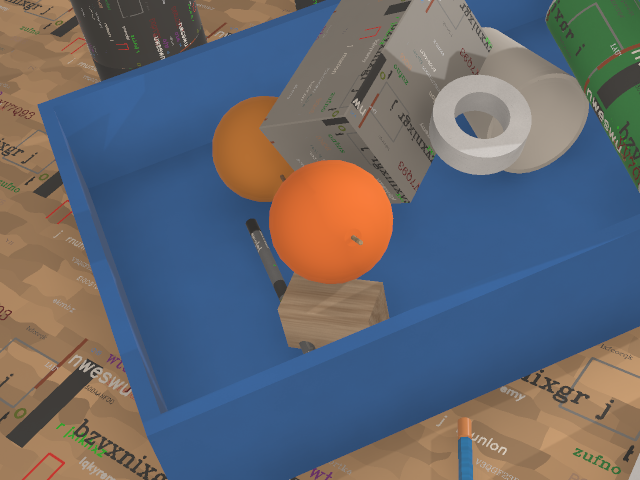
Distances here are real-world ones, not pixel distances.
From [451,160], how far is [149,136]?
0.236m

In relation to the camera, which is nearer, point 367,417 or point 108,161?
point 367,417

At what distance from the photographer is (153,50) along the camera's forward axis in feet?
2.489

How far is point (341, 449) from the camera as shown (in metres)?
0.535

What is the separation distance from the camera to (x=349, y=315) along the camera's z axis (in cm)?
56.1

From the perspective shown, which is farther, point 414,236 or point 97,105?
point 97,105

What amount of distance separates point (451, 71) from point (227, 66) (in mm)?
168

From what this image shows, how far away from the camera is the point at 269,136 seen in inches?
23.99

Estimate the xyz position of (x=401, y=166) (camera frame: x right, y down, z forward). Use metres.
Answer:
(0.046, -0.042, 0.593)

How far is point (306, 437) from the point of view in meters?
0.518

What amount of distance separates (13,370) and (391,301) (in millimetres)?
229

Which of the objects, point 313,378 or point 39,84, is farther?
point 39,84

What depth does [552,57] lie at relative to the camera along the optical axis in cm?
75.1

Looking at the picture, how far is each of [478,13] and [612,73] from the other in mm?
196

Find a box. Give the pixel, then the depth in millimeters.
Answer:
(376,88), 579 millimeters

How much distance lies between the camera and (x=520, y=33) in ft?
2.556

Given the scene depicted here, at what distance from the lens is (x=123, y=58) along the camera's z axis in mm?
761

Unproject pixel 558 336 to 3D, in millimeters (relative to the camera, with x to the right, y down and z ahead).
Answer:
(125, 50, 544)
